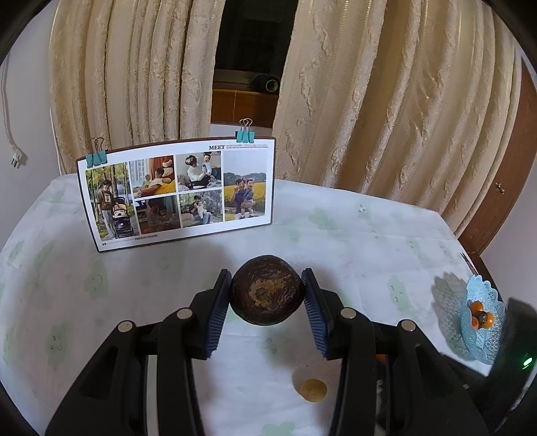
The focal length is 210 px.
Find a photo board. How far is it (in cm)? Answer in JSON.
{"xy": [177, 193], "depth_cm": 26.1}
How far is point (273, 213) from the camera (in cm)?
37.0
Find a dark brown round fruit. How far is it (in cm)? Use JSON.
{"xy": [267, 290], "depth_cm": 10.4}
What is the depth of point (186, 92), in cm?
41.7
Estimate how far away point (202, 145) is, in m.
0.250
